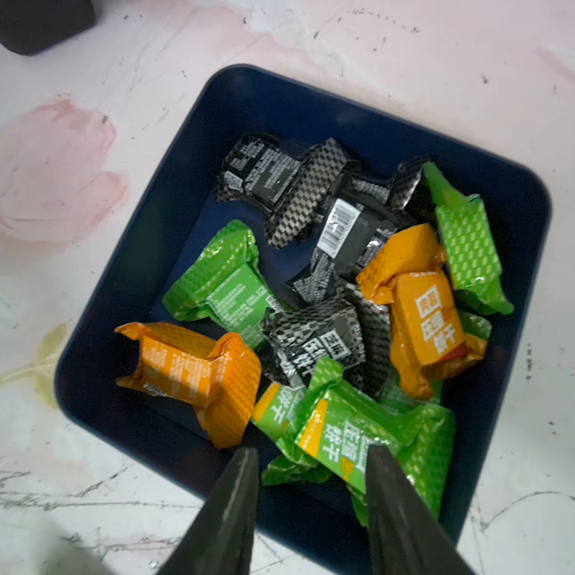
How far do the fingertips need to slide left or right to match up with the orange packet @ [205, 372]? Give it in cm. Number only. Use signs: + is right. -5.4
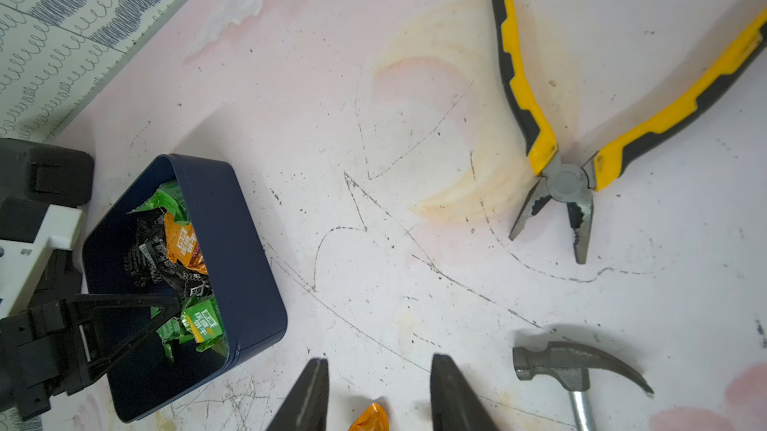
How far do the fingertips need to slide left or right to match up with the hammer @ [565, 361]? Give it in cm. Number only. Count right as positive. 10.7
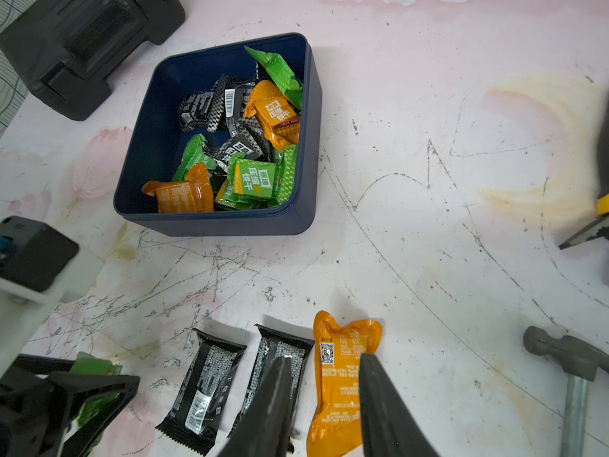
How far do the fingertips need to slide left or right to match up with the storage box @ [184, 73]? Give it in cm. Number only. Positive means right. -16.7
